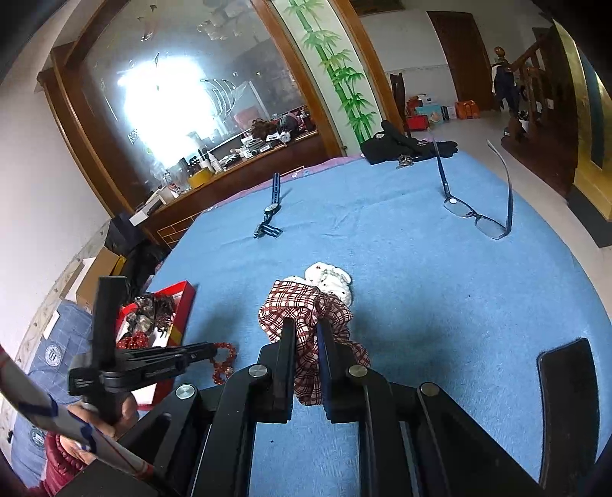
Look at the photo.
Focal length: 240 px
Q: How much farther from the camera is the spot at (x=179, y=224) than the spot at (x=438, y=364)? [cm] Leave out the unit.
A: 94
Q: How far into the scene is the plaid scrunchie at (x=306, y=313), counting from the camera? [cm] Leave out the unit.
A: 12
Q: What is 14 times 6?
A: 84
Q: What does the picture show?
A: A black gripper holding checkered fabric above a blue-covered surface in a home.
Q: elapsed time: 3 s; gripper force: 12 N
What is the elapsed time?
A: 3 s
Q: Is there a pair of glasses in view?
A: Yes, there is.
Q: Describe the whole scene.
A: A black gripper holds a checkered piece of fabric over a surface covered in blue cloth, with glasses, a watch-like strap and a dark phone-like object lying around it. On the left, a hand is near another black device beside a red-edged box holding small items. Behind are a large wood-framed mirror with a bright reflection, a green bamboo design, and a hallway with a wooden door and stairs.
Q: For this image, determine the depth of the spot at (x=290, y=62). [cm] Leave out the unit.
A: 58
